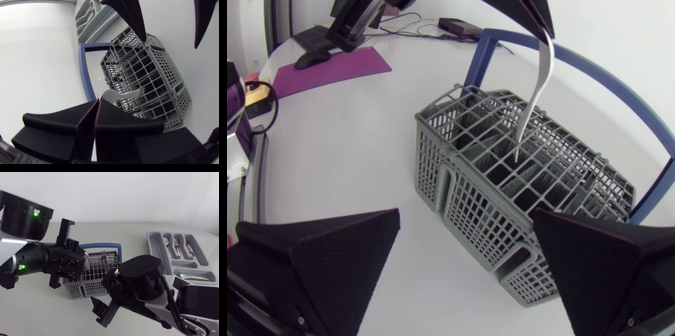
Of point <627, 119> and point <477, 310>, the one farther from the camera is point <627, 119>.
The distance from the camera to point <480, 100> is 231 mm.
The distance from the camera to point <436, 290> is 210 mm.
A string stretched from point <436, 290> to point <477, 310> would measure 50 mm.
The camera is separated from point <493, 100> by 237 mm.
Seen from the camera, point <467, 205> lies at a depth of 209 mm.
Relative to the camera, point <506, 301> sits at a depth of 208 mm.
